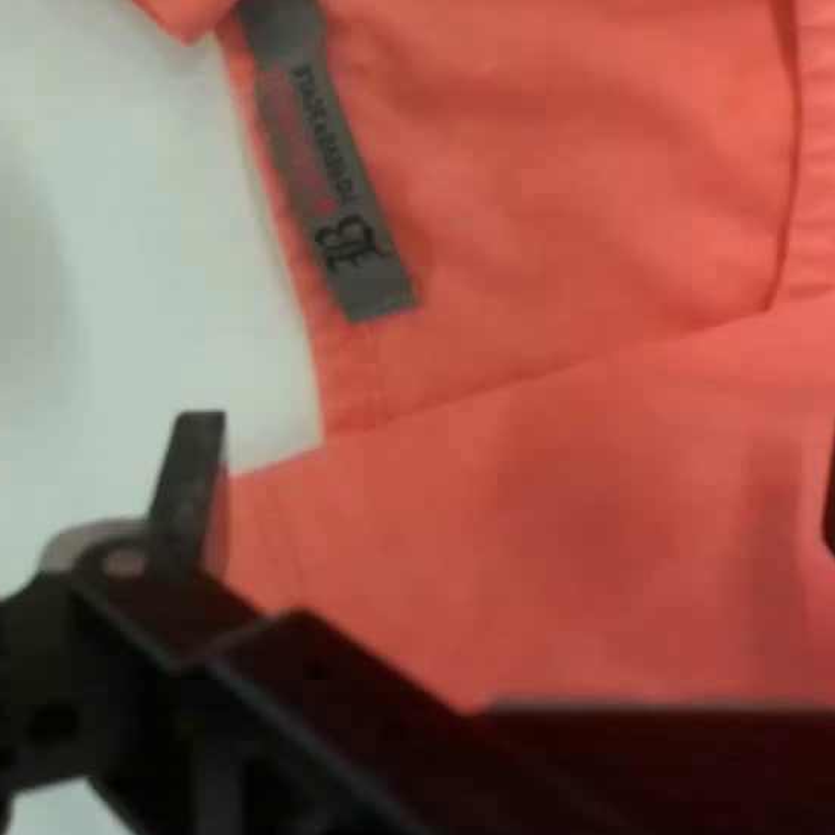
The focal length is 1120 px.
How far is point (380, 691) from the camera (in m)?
0.09
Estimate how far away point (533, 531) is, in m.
0.19
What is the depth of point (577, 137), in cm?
18.1
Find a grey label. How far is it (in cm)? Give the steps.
Position in the image: (298, 110)
Edges: (271, 157), (351, 130)
Apparent size = sqrt((351 - 271)^2 + (157 - 130)^2) = 84 px
Real size ≈ 1.4 cm
Distance = focal length * real size / apparent size = 1120 * 1.4 / 84 = 18.7 cm
